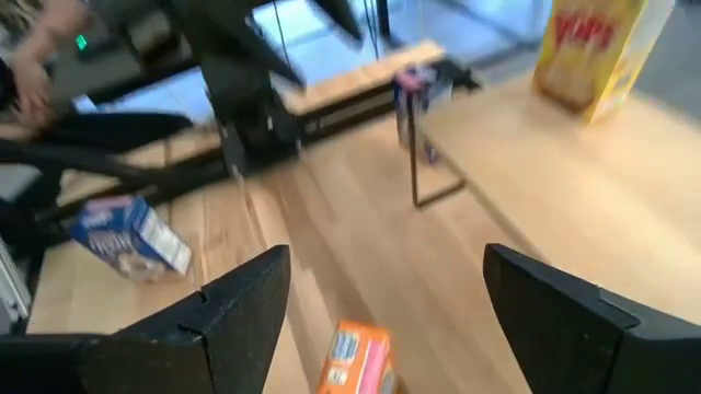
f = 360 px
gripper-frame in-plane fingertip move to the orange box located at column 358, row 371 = left 1.0 centimetres, down 13.9 centimetres
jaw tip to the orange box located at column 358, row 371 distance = 16.3 centimetres
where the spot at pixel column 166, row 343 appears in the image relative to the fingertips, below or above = below
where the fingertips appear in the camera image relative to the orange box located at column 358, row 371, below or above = above
